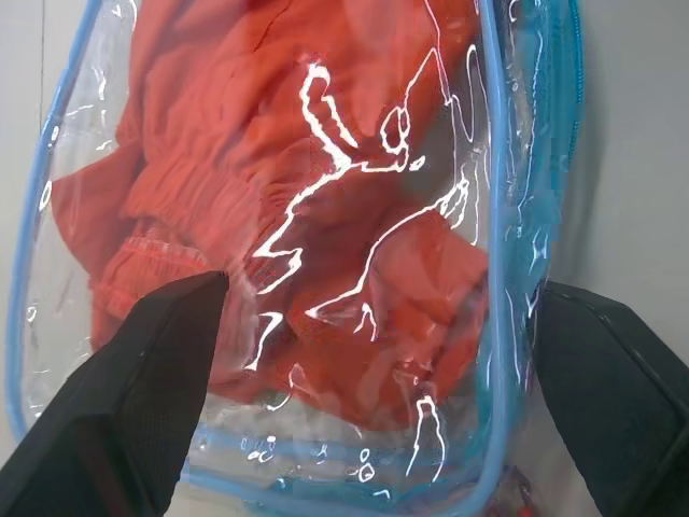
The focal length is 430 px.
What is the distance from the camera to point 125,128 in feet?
0.474

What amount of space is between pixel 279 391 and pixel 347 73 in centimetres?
8.9

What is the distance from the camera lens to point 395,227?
0.111 metres

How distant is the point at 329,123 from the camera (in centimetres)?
11.1

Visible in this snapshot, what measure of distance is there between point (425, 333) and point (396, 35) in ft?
0.248

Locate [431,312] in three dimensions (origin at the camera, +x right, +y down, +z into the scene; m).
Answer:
(0.021, 0.013, 0.103)

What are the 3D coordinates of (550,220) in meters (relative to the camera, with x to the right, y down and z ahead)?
(0.049, -0.010, 0.100)

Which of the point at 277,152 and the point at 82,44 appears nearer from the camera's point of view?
the point at 277,152

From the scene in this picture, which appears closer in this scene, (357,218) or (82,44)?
(357,218)

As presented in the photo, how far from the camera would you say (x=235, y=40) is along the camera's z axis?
12.5cm

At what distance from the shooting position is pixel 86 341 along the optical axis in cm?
15.2

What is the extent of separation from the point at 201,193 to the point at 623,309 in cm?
10.8

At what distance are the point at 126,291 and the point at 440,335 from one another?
98 mm

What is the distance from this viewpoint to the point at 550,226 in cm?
10.0

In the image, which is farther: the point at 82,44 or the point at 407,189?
the point at 82,44

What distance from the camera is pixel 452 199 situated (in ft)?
0.360

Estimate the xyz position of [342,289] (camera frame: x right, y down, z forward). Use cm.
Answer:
(-0.1, 0.8, 11.4)

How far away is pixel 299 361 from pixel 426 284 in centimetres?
4.0

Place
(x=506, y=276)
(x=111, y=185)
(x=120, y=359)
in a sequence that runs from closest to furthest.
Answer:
(x=120, y=359), (x=506, y=276), (x=111, y=185)

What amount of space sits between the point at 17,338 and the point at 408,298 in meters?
0.145

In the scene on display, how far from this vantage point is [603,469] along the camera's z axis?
70 millimetres

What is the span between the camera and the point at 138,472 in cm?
6.2

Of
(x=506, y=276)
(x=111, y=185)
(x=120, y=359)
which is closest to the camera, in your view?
(x=120, y=359)
